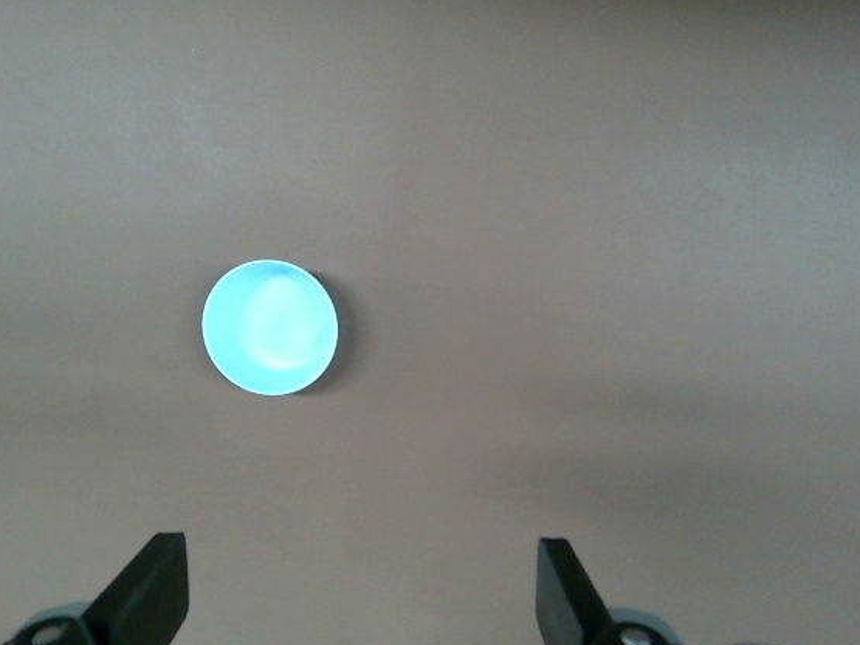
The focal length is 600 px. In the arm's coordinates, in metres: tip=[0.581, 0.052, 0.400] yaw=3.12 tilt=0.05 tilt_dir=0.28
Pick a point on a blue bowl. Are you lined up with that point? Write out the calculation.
Blue bowl: at (270, 318)
Where the gripper would land: (413, 339)
Error right in the image ≈ -0.134 m
Error up in the image ≈ 0.022 m
Image right, in the arm's axes = (cos(yaw), sin(yaw)) = (cos(3.12), sin(3.12)) = (-1.000, 0.022)
Image up, in the arm's axes = (-sin(yaw), cos(yaw)) = (-0.022, -1.000)
Move = error right × image right + error up × image up = -0.134 × (-1.000, 0.022) + 0.022 × (-0.022, -1.000) = (0.134, -0.025) m
Target = tip + move = (0.581, 0.052) + (0.134, -0.025) = (0.715, 0.027) m
Length of the move = √(0.134² + (-0.025)²) = 0.136 m
Lined up (within 0.02 m)? 0.136 ≥ 0.02, so no
